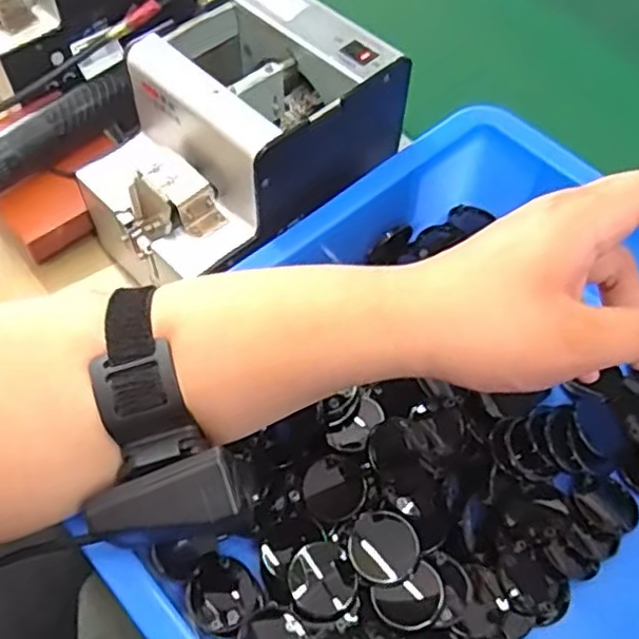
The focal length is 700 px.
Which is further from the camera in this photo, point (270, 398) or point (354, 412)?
point (354, 412)

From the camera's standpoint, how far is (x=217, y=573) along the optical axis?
395mm

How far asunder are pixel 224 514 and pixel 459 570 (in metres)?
0.154

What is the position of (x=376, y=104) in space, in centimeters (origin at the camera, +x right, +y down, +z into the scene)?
(3.5, -13.5, 44.6)

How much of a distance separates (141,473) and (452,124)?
31.8 centimetres

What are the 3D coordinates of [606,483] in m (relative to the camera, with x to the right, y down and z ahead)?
(0.167, 0.096, 0.416)

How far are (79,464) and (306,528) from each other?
0.146 meters

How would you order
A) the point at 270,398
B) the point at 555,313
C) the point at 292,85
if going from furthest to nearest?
the point at 292,85 → the point at 270,398 → the point at 555,313

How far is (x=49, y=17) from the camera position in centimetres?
54.2

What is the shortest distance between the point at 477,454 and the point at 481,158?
210 millimetres

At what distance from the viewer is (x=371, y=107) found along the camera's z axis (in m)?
0.445

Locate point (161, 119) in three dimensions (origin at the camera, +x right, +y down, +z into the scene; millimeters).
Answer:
(-107, -135, 472)

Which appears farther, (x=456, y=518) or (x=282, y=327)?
(x=456, y=518)

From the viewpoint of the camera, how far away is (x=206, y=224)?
436mm

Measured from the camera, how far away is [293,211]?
0.461m

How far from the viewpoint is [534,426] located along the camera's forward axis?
42.2cm

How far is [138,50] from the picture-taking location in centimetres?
43.3

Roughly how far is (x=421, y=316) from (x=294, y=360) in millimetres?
55

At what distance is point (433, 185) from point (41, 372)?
29.7 centimetres

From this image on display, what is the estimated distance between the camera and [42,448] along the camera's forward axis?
28.6cm

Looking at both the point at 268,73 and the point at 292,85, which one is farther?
the point at 292,85

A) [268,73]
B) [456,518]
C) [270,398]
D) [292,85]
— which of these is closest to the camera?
[270,398]

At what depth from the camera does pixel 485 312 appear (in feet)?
0.925
